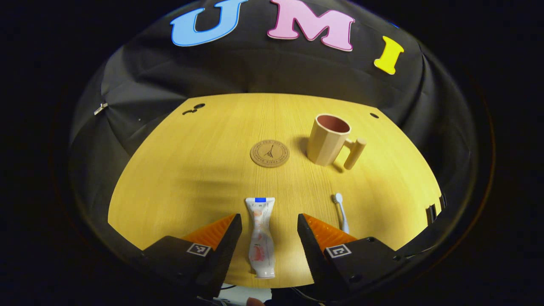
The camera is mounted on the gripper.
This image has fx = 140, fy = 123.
- How broad is the round brown coaster?
A: 4.1 centimetres
B: 6.0 centimetres
C: 9.0 centimetres
- C: 9.0 centimetres
- How far into the scene is the white toothbrush, counting from the camera?
A: 4.6 centimetres
B: 45.6 centimetres
C: 9.9 centimetres
D: 21.2 centimetres
- D: 21.2 centimetres
- Which is the closer of the two, the white toothpaste tube or the wooden table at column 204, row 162?
A: the wooden table
B: the white toothpaste tube
- B: the white toothpaste tube
- Tell me the distance between the camera and the beige cup.
A: 11.3 centimetres
B: 23.5 centimetres
- B: 23.5 centimetres
